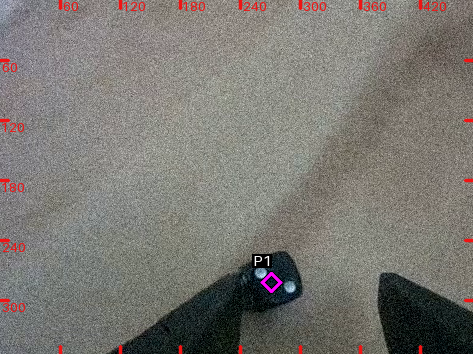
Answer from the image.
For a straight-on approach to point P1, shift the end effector 1.2 centimetres left and 0.3 centimetres up.
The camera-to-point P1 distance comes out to 10.5 centimetres.
